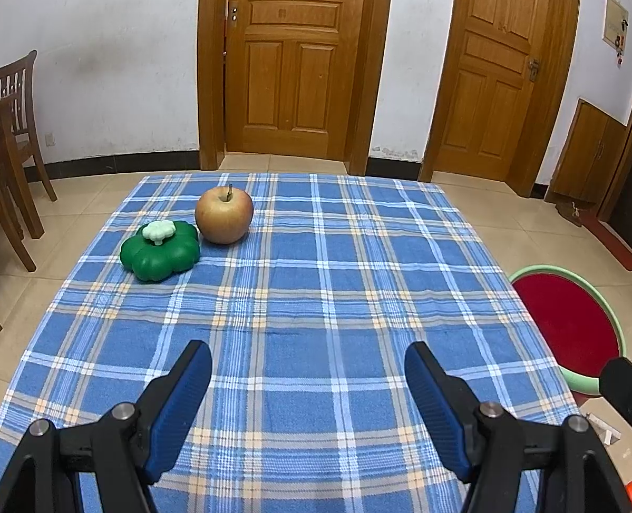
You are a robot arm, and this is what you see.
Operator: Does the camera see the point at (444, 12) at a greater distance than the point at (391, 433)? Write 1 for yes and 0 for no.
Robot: 1
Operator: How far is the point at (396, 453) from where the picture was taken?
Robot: 199 millimetres
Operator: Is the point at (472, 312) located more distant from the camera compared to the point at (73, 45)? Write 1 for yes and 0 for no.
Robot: 0
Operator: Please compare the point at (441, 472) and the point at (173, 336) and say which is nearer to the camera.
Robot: the point at (441, 472)
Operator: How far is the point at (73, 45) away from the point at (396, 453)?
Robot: 2225 millimetres
